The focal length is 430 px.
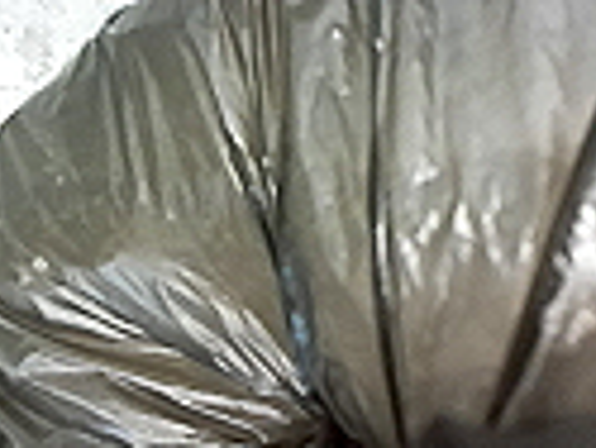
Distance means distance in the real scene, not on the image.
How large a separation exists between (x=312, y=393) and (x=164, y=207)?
0.073m

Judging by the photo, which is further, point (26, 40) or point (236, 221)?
point (26, 40)

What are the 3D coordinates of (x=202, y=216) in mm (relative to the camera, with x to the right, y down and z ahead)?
(-30, -2, 135)

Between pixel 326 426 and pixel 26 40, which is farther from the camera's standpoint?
pixel 26 40

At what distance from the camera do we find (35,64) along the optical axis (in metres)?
0.410

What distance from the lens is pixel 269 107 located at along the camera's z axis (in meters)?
0.133

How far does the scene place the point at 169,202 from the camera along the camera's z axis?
5.43 inches

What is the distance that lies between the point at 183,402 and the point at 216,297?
0.033 m

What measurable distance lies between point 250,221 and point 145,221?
3.4 cm

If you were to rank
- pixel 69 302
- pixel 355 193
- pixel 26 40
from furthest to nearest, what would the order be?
pixel 26 40 → pixel 69 302 → pixel 355 193

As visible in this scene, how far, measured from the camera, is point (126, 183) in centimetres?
14.3

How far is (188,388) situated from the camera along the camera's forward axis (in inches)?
5.15

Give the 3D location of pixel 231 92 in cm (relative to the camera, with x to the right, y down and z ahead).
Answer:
(-2.1, -4.2, 13.8)

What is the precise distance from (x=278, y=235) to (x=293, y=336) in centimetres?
3.0

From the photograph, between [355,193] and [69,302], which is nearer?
[355,193]

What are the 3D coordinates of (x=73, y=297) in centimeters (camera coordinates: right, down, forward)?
(-7.4, 2.5, 14.3)

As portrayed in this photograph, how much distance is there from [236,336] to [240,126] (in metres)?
0.065

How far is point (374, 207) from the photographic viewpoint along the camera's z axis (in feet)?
0.387

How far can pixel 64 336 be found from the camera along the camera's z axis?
143mm

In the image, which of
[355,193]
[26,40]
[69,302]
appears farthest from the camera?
[26,40]

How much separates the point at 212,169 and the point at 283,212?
28 millimetres

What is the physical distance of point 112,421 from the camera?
0.135 metres

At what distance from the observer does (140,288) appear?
137mm
